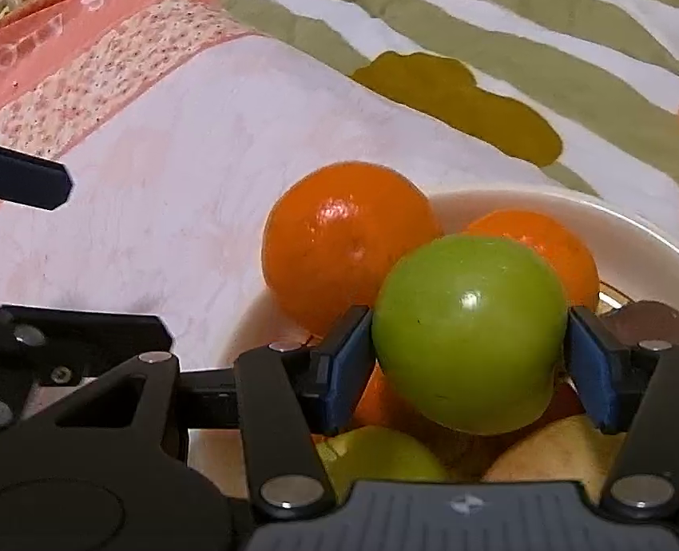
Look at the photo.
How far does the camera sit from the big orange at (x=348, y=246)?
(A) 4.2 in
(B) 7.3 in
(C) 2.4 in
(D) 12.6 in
B
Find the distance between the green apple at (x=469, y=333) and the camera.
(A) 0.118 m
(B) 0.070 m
A
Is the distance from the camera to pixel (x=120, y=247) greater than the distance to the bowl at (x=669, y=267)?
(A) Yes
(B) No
A
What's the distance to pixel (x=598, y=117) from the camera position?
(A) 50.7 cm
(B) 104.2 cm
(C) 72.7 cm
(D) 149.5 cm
A
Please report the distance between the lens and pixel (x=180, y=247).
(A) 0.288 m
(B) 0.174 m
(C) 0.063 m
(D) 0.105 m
A
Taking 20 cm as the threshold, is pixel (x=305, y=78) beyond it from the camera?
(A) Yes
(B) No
A
